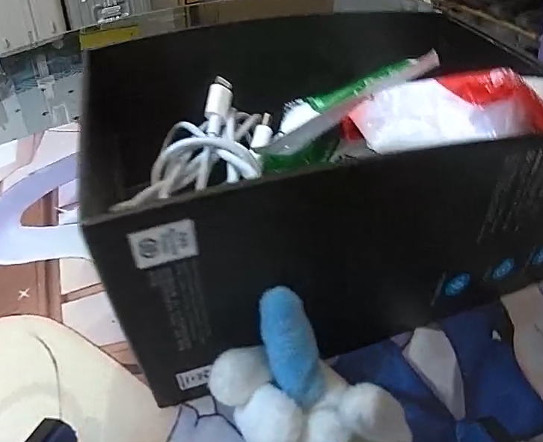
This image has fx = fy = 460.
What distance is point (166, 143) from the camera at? 19cm
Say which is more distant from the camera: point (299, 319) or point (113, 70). point (113, 70)
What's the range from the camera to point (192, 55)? 18cm
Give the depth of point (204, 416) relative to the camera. 13cm
